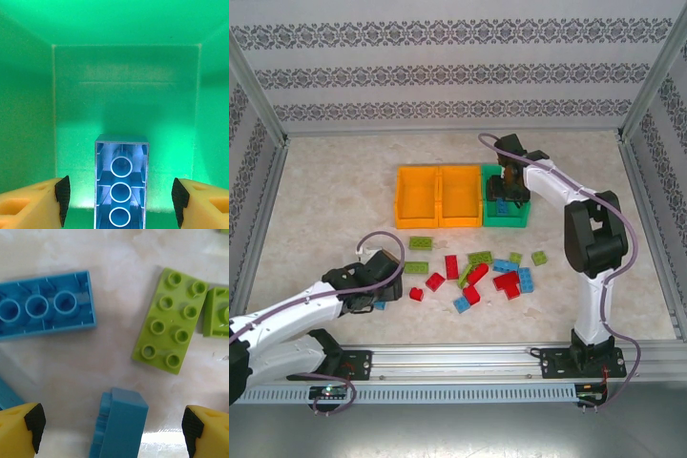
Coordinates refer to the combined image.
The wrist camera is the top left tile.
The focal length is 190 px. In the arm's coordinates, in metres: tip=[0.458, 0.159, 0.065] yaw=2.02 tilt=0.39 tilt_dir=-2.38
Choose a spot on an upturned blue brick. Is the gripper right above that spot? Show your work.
Upturned blue brick: at (121, 164)
Going straight down, the gripper lands at: (124, 169)
Gap right in the picture ≈ -0.003 m
Gap up in the picture ≈ 0.001 m
Picture right, in the arm's axes = (cos(yaw), sin(yaw)) = (cos(2.02), sin(2.02)) = (-0.434, 0.901)
Picture up, in the arm's axes = (-sin(yaw), cos(yaw)) = (-0.901, -0.434)
Move = gap right * picture right + gap up * picture up = -0.003 * (-0.434, 0.901) + 0.001 * (-0.901, -0.434) = (0.000, -0.003) m
Goal = tip + move = (0.458, 0.159) + (0.000, -0.003) = (0.458, 0.156) m
Distance to move = sqrt(0.000^2 + (-0.003)^2) = 0.003 m
Lined up (within 0.02 m)? 0.003 < 0.02, so yes
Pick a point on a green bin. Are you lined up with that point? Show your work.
Green bin: at (123, 81)
Going straight down, the gripper lands at: (124, 169)
Gap right in the picture ≈ -0.002 m
Gap up in the picture ≈ 0.058 m
Picture right, in the arm's axes = (cos(yaw), sin(yaw)) = (cos(2.02), sin(2.02)) = (-0.434, 0.901)
Picture up, in the arm's axes = (-sin(yaw), cos(yaw)) = (-0.901, -0.434)
Move = gap right * picture right + gap up * picture up = -0.002 * (-0.434, 0.901) + 0.058 * (-0.901, -0.434) = (-0.051, -0.027) m
Goal = tip + move = (0.458, 0.159) + (-0.051, -0.027) = (0.407, 0.132) m
Distance to move = sqrt((-0.051)^2 + (-0.027)^2) = 0.058 m
Lined up (within 0.02 m)? 0.058 >= 0.02, so no
